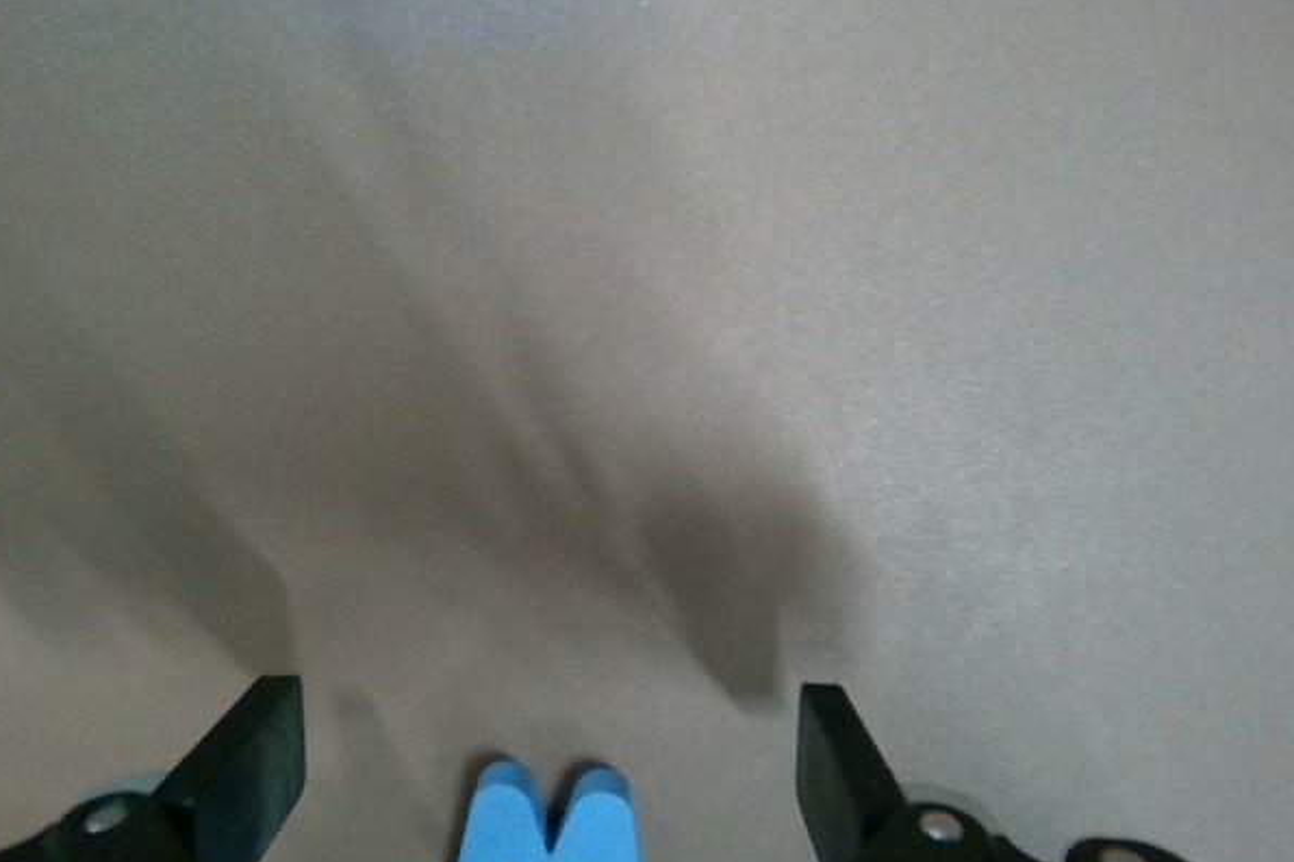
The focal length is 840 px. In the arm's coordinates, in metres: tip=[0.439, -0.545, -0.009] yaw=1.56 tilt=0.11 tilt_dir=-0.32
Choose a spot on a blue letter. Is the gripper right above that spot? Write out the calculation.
Blue letter: at (504, 843)
Where the gripper would land: (553, 724)
Gap right in the picture ≈ -0.009 m
Gap up in the picture ≈ -0.020 m
Picture right, in the arm's axes = (cos(yaw), sin(yaw)) = (cos(1.56), sin(1.56)) = (0.011, 1.000)
Picture up, in the arm's axes = (-sin(yaw), cos(yaw)) = (-1.000, 0.011)
Move = gap right * picture right + gap up * picture up = -0.009 * (0.011, 1.000) + (-0.020) * (-1.000, 0.011) = (0.020, -0.009) m
Target = tip + move = (0.439, -0.545) + (0.020, -0.009) = (0.459, -0.554) m
Distance to move = sqrt(0.020^2 + (-0.009)^2) = 0.022 m
Lined up (within 0.02 m)? 0.022 >= 0.02, so no
